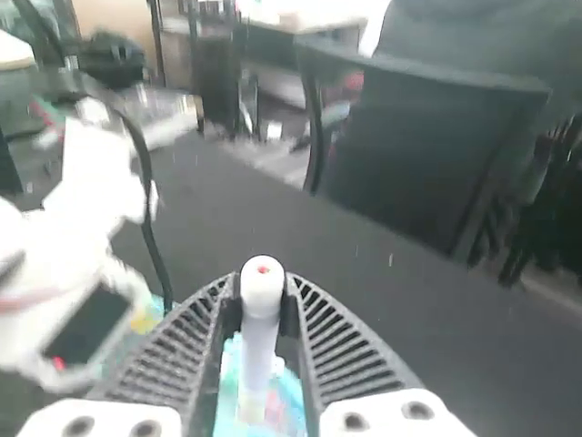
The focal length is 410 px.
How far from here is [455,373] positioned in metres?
0.36

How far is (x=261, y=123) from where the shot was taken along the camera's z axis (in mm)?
2298

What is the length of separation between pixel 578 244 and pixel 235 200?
110.2cm

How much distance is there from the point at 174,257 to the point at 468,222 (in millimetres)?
507

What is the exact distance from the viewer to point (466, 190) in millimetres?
688

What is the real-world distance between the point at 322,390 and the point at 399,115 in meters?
0.64

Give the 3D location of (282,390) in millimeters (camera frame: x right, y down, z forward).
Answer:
(-3, 142, 332)

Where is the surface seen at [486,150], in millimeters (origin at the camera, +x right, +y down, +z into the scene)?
(306, -94, 631)

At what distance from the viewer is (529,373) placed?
1.188ft

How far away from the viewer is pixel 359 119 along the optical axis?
2.377 ft

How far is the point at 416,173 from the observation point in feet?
2.34

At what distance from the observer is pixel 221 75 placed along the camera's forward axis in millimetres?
2163

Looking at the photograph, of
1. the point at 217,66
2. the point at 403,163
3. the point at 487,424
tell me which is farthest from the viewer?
the point at 217,66

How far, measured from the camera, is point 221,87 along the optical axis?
219.9cm

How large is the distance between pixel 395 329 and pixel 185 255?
0.24m

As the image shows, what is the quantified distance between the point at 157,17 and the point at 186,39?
0.563 feet

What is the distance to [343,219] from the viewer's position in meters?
0.53

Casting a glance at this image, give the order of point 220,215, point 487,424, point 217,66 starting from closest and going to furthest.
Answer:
point 487,424
point 220,215
point 217,66

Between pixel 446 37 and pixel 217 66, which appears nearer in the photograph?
pixel 446 37

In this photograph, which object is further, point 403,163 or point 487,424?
point 403,163

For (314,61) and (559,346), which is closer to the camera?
(559,346)

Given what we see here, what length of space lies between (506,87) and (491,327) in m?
0.34

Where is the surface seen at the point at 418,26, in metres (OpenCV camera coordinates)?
(0.205, -0.287, 0.641)
